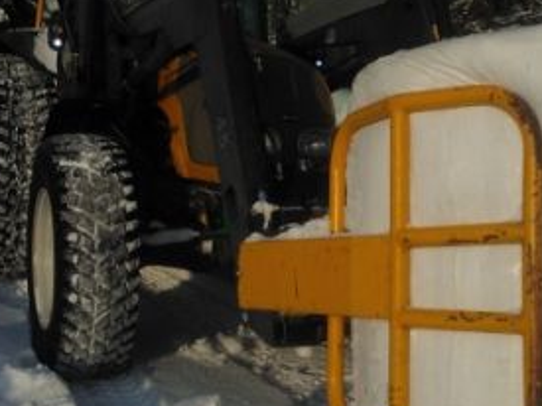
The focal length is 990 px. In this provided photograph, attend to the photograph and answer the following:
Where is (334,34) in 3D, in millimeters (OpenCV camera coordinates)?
(339, -903, 5247)

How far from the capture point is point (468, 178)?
8.16 feet

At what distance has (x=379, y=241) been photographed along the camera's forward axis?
2.68 meters

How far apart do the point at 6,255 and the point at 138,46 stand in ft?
5.90

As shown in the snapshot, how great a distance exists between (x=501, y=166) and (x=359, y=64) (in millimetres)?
2784

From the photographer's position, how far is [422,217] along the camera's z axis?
2588 millimetres

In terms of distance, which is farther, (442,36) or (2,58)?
(2,58)

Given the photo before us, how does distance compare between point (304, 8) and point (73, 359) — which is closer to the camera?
point (73, 359)

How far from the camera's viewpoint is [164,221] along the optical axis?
4796 mm

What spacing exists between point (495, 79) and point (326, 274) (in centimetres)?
79

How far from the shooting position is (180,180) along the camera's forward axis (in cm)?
472

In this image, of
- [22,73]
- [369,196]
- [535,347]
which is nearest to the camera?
[535,347]

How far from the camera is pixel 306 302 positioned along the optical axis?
304 centimetres

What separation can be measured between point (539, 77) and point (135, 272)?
85.8 inches

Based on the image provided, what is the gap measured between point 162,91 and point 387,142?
7.69 ft

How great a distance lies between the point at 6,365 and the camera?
423 centimetres

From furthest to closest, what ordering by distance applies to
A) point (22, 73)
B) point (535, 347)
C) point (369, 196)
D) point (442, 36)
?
point (22, 73)
point (442, 36)
point (369, 196)
point (535, 347)

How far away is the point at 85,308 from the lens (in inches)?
159

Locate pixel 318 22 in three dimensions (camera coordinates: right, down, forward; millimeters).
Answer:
(259, -984, 5342)

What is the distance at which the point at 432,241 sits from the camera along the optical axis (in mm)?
2536

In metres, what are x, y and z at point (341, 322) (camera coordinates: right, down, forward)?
(0.21, 0.35, 2.93)

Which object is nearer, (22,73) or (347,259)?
(347,259)

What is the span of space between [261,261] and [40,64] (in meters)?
3.69
